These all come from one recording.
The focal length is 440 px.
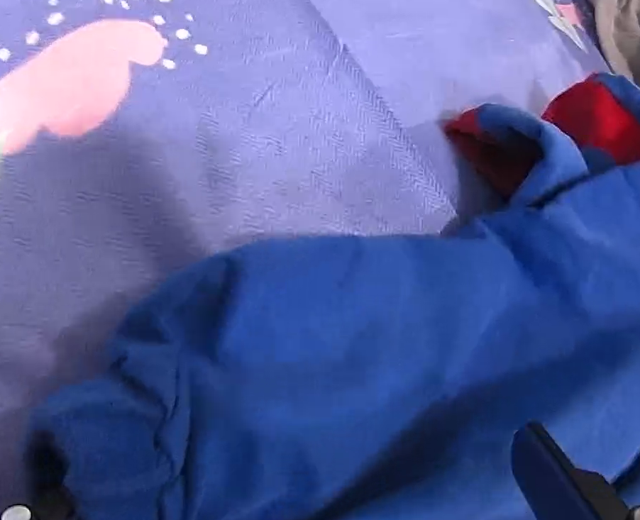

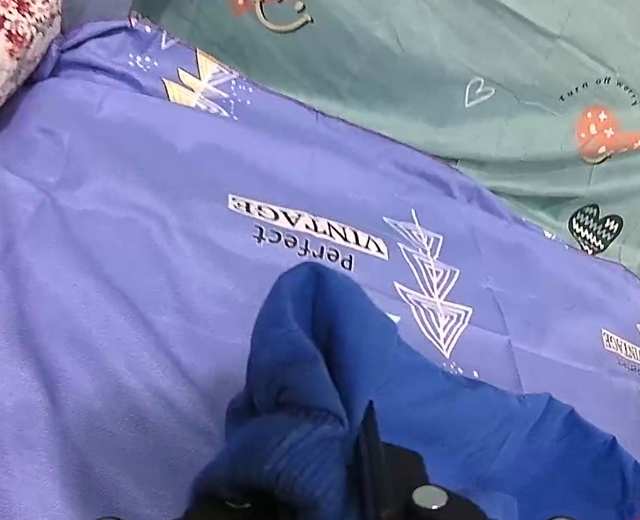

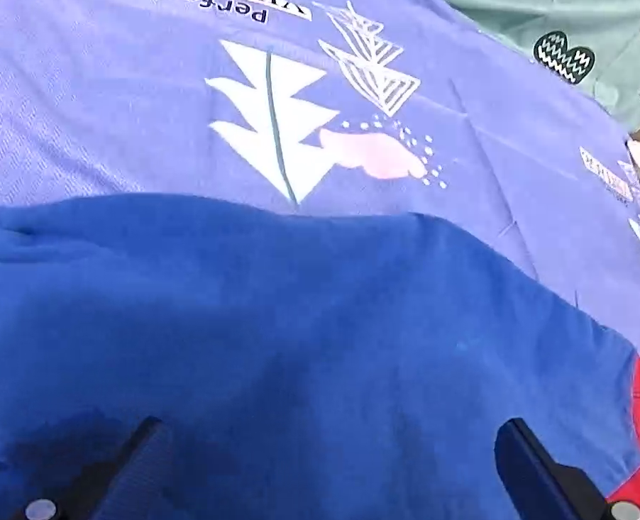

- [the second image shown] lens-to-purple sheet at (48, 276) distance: 28 cm
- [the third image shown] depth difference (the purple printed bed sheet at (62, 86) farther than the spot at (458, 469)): 6 cm
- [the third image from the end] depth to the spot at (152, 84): 15 cm
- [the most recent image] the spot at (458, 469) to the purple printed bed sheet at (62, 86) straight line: 28 cm
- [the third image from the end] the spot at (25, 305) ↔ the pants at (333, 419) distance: 10 cm
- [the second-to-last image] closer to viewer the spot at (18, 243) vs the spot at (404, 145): the spot at (18, 243)
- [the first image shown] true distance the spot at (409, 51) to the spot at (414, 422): 19 cm
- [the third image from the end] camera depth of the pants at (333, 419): 13 cm
